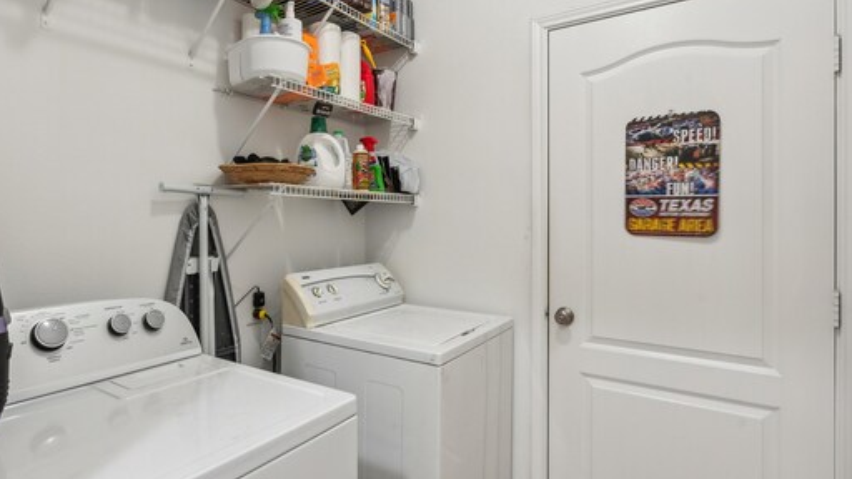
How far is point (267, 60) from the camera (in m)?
1.664
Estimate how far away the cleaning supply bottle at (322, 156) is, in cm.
195.8
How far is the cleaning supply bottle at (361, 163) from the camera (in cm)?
214.5
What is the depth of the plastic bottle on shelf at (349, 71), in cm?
209.2
